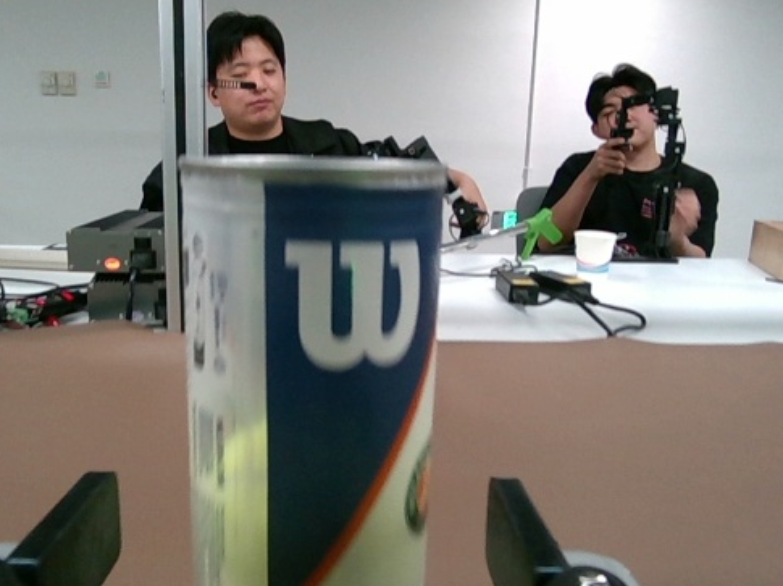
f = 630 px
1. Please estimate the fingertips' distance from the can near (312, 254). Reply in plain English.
The can is located 7.0 cm from the end effector's fingertips.
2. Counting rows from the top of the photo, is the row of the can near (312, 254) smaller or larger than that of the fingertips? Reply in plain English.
The row number is smaller for the can near (312, 254).
